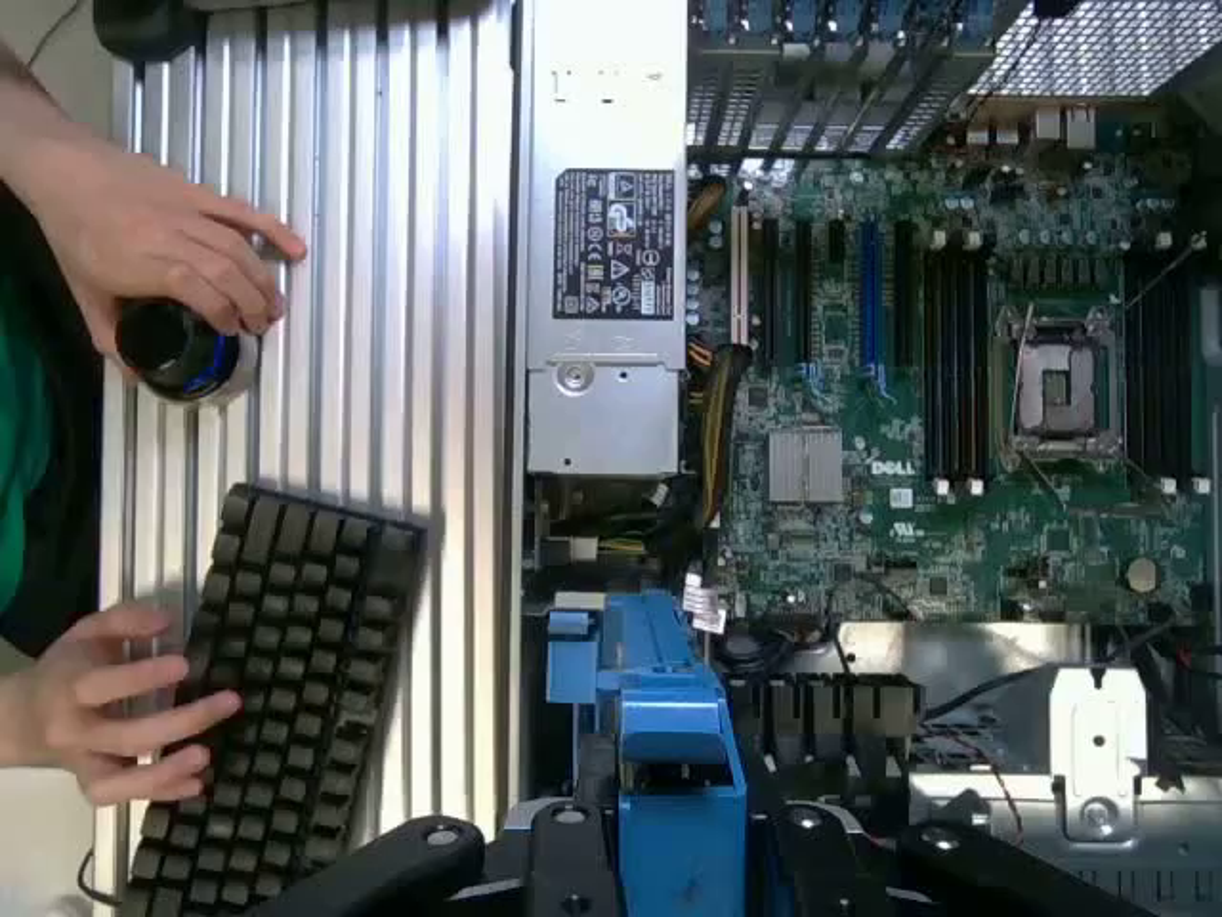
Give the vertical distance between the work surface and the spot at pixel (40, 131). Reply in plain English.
Its height is 53 millimeters.
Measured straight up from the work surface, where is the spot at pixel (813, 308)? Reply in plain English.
Its height is 27 millimeters.
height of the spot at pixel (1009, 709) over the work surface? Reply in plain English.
Its height is 69 millimeters.
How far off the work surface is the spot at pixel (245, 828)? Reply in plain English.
Its height is 38 millimeters.
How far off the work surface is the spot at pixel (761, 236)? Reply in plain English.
Its height is 30 millimeters.
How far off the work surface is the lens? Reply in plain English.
It's 480 millimeters up.
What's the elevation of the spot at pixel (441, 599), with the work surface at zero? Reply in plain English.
It's 0 millimeters up.
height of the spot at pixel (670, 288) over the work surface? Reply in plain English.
It's 172 millimeters up.
